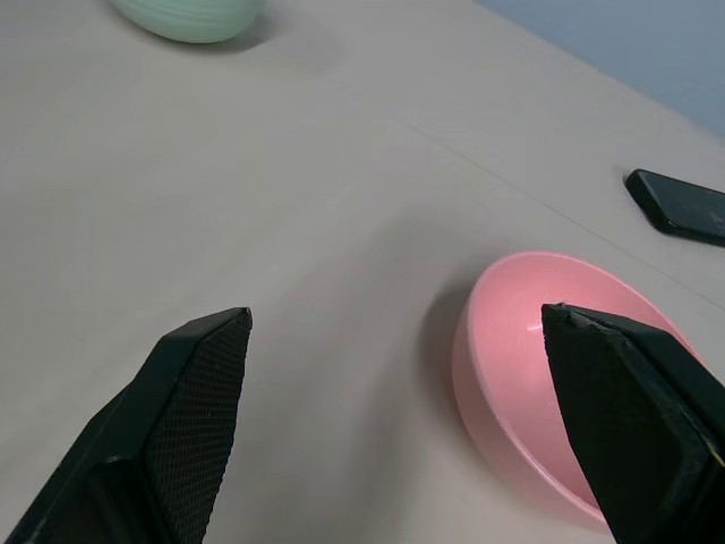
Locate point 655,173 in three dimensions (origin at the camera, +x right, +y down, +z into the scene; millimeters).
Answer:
(307, -100, 454)

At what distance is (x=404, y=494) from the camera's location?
190 millimetres

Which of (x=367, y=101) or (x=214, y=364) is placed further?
(x=367, y=101)

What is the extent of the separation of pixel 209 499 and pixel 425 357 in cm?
17.2

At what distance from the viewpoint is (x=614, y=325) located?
7.8 cm

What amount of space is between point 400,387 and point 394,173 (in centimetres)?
16.9

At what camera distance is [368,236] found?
28.0 centimetres

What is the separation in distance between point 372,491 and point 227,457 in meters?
0.12

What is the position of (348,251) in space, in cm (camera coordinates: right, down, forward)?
(-0.5, -1.2, 26.7)

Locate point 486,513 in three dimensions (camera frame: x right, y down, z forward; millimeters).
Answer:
(57, 106, 194)

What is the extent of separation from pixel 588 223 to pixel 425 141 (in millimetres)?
156

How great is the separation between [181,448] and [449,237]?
0.26 meters

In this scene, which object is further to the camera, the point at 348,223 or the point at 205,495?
the point at 348,223

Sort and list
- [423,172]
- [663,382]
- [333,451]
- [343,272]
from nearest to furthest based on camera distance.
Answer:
1. [663,382]
2. [333,451]
3. [343,272]
4. [423,172]

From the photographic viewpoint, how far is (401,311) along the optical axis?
25.1cm

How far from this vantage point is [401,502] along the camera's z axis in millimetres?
187

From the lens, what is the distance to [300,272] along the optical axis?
246 mm

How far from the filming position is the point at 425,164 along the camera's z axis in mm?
350

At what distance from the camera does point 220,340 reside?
0.08 meters

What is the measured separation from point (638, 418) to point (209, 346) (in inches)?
2.73

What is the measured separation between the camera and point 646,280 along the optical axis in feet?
1.16

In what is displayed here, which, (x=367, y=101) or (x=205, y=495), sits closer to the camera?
(x=205, y=495)

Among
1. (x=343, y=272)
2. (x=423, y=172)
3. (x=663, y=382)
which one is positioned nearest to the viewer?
(x=663, y=382)
